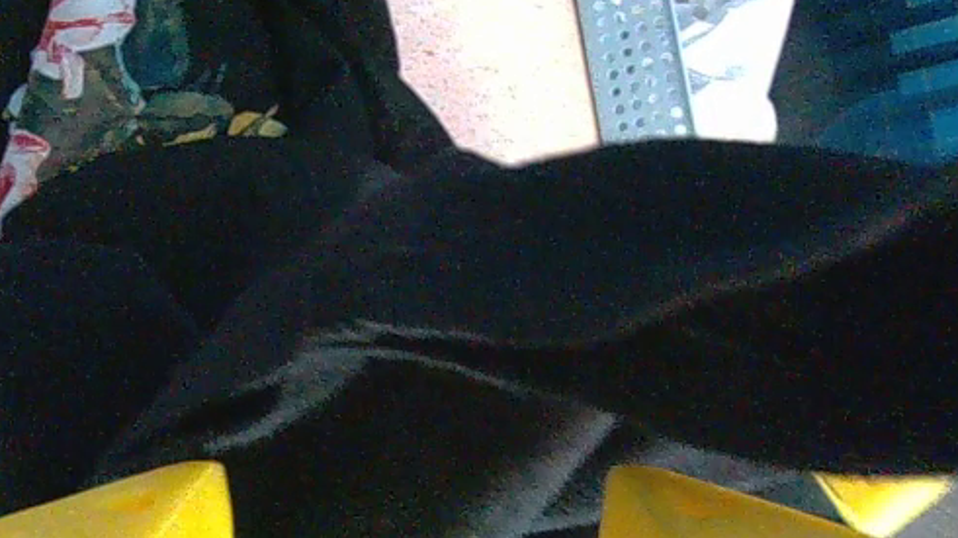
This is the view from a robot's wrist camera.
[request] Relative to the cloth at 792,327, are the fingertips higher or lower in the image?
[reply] lower
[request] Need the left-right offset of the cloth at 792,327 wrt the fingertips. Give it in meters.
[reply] right by 0.033 meters
